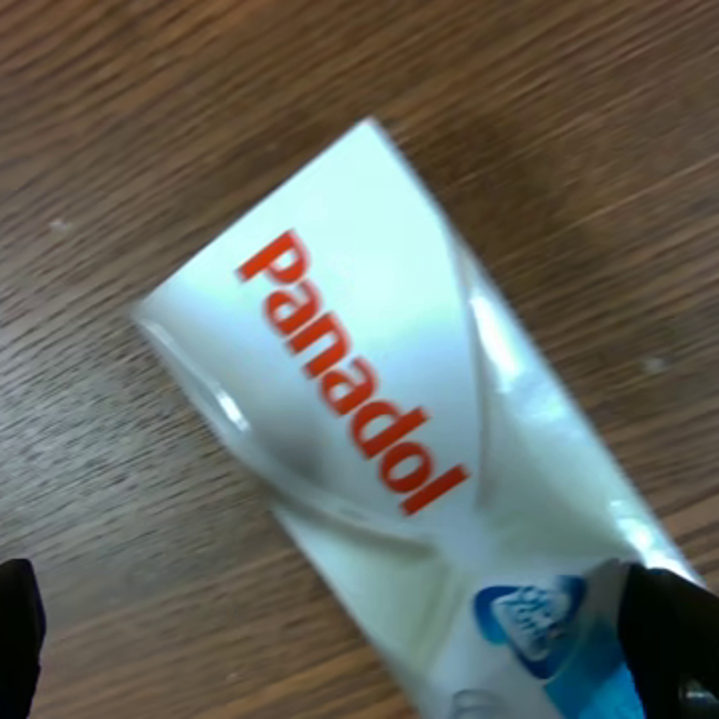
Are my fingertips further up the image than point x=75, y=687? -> yes
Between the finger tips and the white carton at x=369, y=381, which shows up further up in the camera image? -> the white carton at x=369, y=381
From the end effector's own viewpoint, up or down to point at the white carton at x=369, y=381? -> up
